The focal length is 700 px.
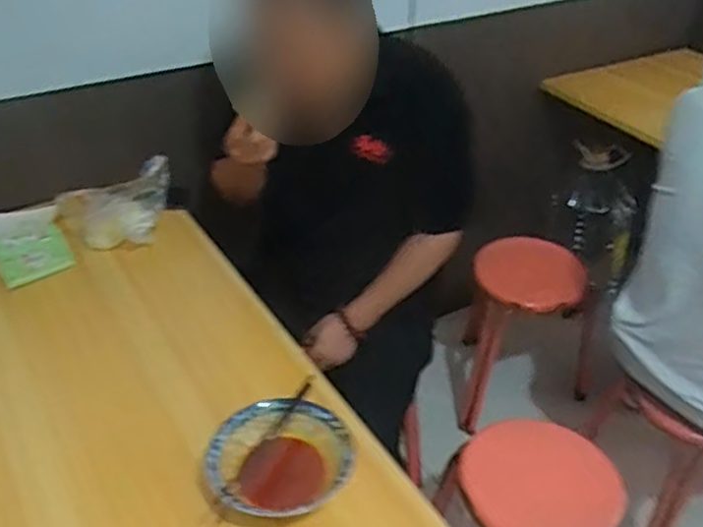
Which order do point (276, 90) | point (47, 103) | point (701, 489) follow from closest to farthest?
point (276, 90), point (47, 103), point (701, 489)

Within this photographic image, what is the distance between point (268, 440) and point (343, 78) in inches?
24.80

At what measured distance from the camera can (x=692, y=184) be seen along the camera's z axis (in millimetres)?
1222

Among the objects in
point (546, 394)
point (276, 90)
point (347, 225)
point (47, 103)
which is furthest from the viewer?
point (546, 394)

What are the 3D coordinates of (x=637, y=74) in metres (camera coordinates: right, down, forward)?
(0.796, -0.527, 1.966)

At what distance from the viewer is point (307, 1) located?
997 millimetres

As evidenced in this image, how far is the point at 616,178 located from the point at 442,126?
929mm

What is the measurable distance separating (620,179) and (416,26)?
0.800 meters

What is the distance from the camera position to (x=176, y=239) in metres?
1.444

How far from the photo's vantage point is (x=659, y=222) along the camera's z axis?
1.298 m

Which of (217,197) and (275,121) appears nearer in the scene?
(275,121)

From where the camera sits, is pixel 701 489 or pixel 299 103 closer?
pixel 299 103

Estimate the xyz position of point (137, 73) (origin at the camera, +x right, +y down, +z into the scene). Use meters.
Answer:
(-0.418, -0.371, 1.357)

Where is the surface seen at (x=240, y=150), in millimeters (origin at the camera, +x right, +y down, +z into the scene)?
(-182, -184, 1143)

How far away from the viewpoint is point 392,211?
1.504 meters

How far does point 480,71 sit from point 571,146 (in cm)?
38.5

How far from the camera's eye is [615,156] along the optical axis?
2.040 meters

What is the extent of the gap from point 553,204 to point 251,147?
4.000 ft

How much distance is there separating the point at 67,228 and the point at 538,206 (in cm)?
135.6

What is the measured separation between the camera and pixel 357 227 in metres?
1.524

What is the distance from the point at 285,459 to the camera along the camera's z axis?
902 millimetres

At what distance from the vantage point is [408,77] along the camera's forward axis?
3.982 feet
